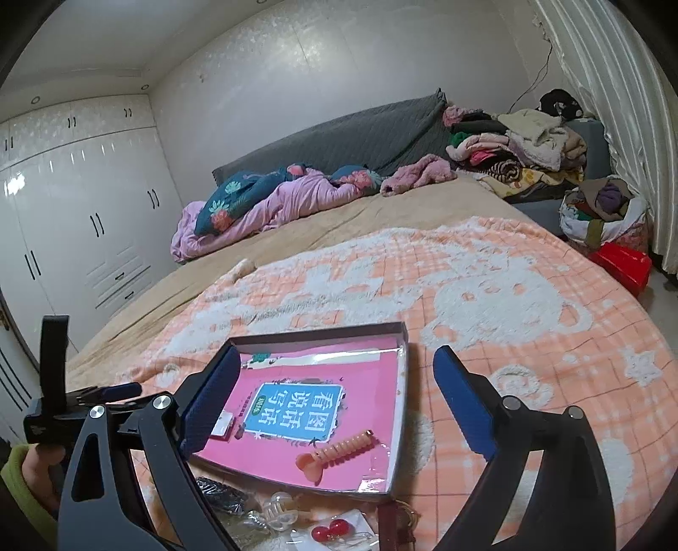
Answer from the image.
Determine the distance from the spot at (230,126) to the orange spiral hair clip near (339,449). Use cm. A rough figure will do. Approx. 272 cm.
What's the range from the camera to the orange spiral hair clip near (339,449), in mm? Approx. 211 mm.
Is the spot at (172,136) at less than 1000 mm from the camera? No.
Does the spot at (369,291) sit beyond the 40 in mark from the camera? No.
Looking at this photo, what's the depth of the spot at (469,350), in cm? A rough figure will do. Approx. 29 cm.
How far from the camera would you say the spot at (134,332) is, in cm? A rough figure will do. Approx. 74 cm.
